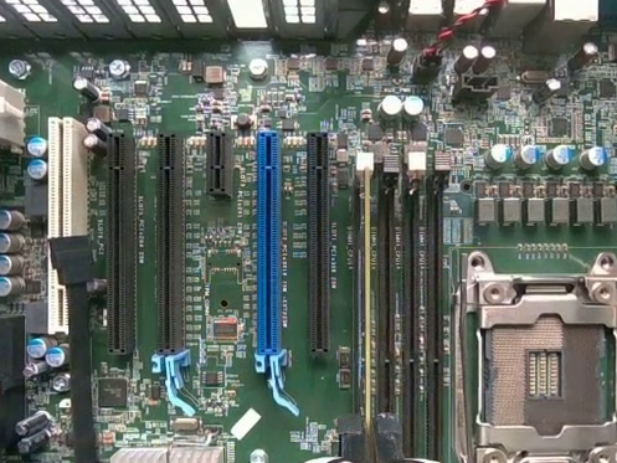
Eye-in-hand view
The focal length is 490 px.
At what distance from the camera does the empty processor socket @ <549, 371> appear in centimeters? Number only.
19.9
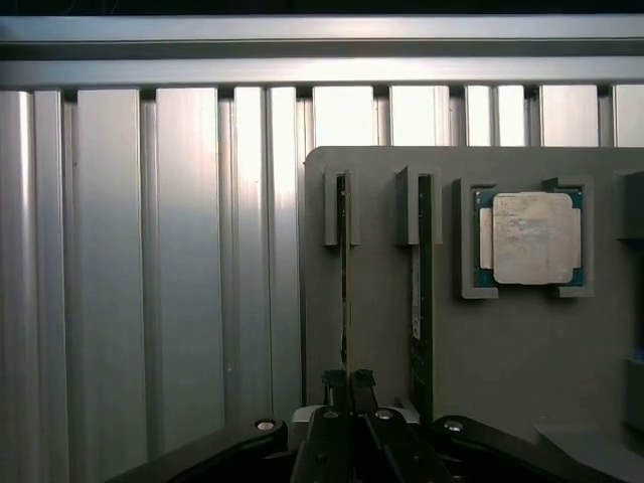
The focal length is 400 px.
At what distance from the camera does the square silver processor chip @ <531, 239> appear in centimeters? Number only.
18.4
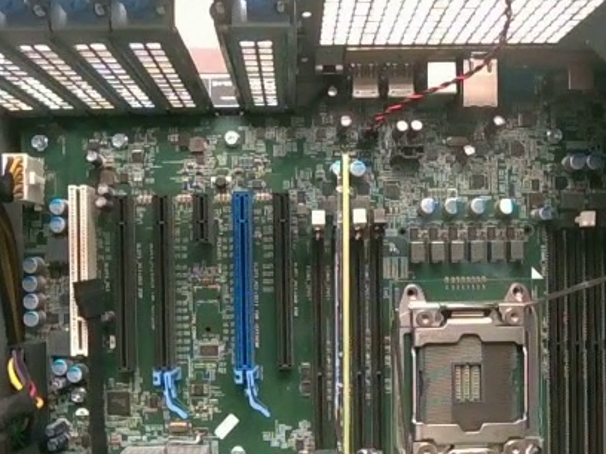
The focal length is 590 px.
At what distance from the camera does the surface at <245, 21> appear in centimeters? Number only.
20.6
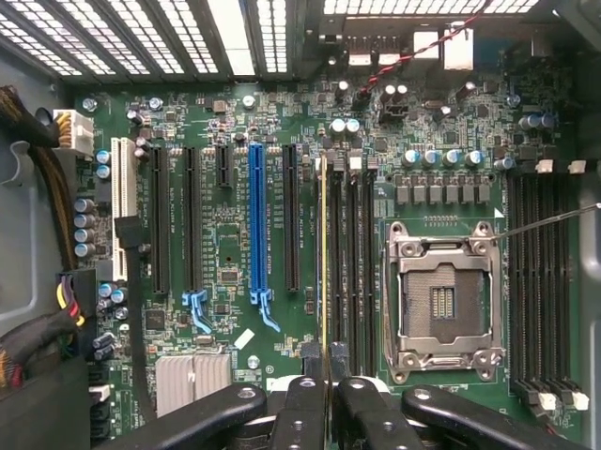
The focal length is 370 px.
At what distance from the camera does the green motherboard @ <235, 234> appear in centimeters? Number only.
23.6
